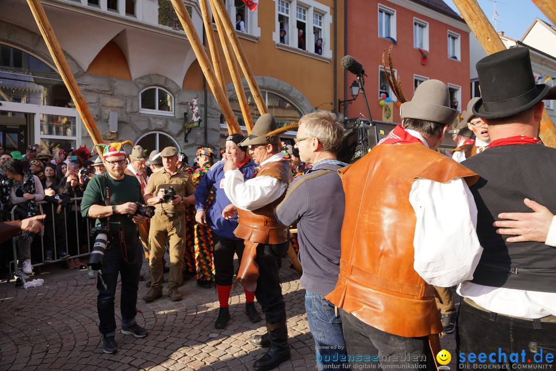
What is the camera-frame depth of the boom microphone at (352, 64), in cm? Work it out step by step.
Opposite edges: (343, 57), (364, 74)
Physical span across the line of sight: about 28.5 cm
Span in the image = sqrt((364 - 343)^2 + (74 - 57)^2) = 27 px
Focal length: about 360 px
Distance = focal length * physical span / span in the image = 360 * 28.5 / 27 = 380.0 cm
